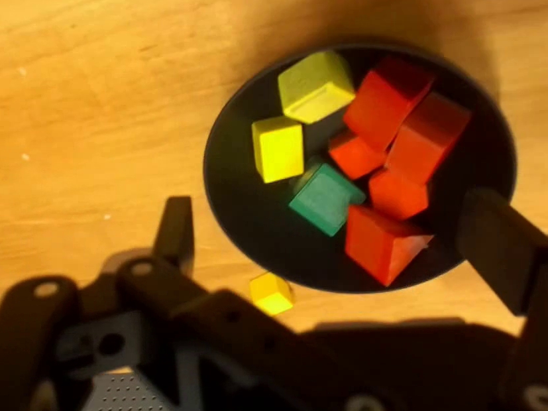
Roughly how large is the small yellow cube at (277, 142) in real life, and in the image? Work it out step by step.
True size ≈ 3.9 cm
Edge pixels: (275, 118), (281, 179)
Size in pixels = √((281 − 275)² + (179 − 118)²) = 61 px
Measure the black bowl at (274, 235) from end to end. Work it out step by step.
True size ≈ 16.3 cm
Edge pixels: (203, 168), (515, 168)
Size in pixels = 515 − 203 = 312 px
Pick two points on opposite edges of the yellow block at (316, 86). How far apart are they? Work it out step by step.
True size ≈ 4.1 cm
Edge pixels: (281, 104), (348, 71)
Size in pixels = √((348 − 281)² + (104 − 71)²) = 75 px
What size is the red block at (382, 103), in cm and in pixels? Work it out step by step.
True size ≈ 4.7 cm
Edge pixels: (359, 136), (410, 65)
Size in pixels = √((410 − 359)² + (136 − 65)²) = 87 px
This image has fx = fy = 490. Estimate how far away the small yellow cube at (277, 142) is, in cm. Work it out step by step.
Depth = focal length × true size ÷ size in pixels = 490 × 3.9 ÷ 61 = 31.3 cm
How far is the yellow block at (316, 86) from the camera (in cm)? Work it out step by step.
Depth = focal length × true size ÷ size in pixels = 490 × 4.1 ÷ 75 = 26.8 cm
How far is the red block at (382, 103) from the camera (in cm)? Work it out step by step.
Depth = focal length × true size ÷ size in pixels = 490 × 4.7 ÷ 87 = 26.5 cm
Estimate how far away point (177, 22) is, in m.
0.293
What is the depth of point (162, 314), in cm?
9.4
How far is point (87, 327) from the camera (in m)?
0.099
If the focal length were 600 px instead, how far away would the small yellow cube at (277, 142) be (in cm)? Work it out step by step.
Depth = focal length × true size ÷ size in pixels = 600 × 3.9 ÷ 61 = 38.4 cm
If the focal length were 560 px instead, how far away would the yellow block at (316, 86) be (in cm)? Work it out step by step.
Depth = focal length × true size ÷ size in pixels = 560 × 4.1 ÷ 75 = 30.6 cm
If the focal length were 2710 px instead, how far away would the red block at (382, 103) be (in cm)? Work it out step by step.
Depth = focal length × true size ÷ size in pixels = 2710 × 4.7 ÷ 87 = 146.4 cm
